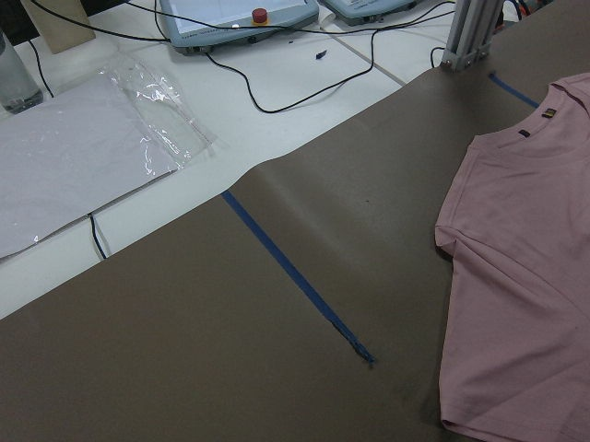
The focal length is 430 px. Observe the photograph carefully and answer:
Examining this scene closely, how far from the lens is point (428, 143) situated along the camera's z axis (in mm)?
533

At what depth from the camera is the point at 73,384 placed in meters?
0.39

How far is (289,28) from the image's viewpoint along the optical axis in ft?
2.81

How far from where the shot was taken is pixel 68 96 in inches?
30.03

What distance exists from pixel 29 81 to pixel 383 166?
0.66 meters

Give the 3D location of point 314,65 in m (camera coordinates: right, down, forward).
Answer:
(0.036, -0.296, 0.804)

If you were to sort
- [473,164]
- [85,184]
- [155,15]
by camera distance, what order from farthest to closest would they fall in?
[155,15] → [85,184] → [473,164]

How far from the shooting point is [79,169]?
0.67 metres

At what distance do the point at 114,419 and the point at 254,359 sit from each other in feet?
0.42

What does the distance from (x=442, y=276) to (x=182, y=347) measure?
26.1cm

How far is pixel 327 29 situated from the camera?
2.860 feet

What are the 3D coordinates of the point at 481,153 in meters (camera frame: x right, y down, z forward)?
(0.225, -0.085, 0.518)

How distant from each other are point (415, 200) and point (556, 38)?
15.53 inches

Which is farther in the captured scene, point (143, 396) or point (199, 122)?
point (199, 122)

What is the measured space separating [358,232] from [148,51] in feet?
2.09

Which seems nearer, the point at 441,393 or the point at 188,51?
the point at 441,393

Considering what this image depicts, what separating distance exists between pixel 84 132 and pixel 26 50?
32.3 centimetres

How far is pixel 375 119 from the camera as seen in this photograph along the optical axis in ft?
1.84

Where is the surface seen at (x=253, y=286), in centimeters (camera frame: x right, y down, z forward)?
(-4.3, 6.4, 43.2)

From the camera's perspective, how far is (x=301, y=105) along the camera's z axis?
0.74 m

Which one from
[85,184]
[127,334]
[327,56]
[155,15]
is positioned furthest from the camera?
[155,15]

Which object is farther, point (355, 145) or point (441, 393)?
point (355, 145)

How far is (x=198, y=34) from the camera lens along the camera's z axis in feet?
2.65
